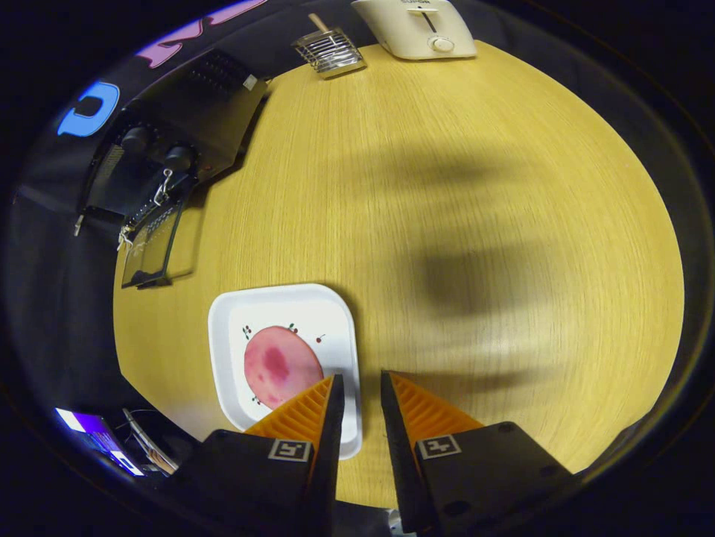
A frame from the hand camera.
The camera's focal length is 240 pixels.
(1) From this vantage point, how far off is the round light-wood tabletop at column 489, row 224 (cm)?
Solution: 15.9 cm
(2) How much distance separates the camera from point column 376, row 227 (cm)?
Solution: 19.0 cm
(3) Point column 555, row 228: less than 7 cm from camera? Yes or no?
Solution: No
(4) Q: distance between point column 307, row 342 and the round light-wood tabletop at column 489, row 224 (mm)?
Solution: 178 mm
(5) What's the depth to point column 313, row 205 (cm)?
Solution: 21.7 cm
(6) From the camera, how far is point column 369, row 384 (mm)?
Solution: 170 mm
